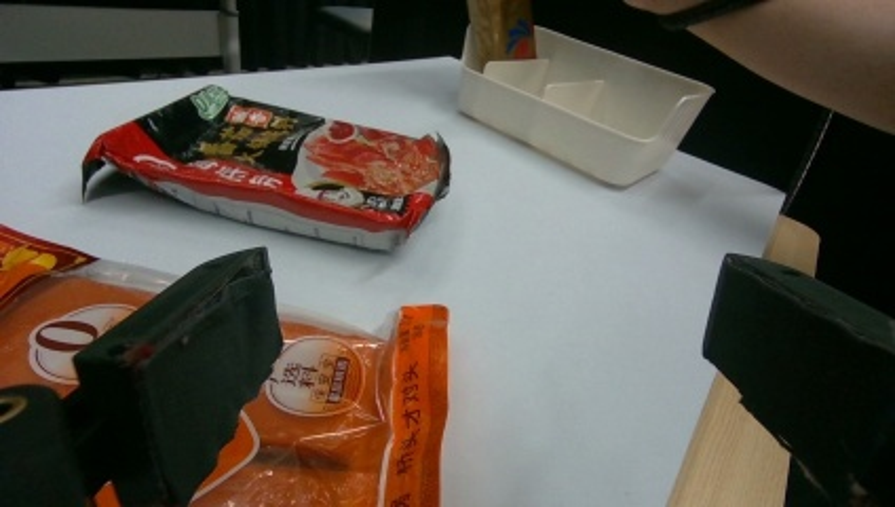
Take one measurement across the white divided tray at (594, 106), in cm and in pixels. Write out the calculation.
True span ~ 23.3 cm
Opposite edges: (464, 66), (677, 141)
Span in the image = sqrt((677 - 464)**2 + (141 - 66)**2) = 226 px
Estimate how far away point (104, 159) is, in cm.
24.6
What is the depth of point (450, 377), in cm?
21.1
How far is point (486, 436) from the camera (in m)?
0.190
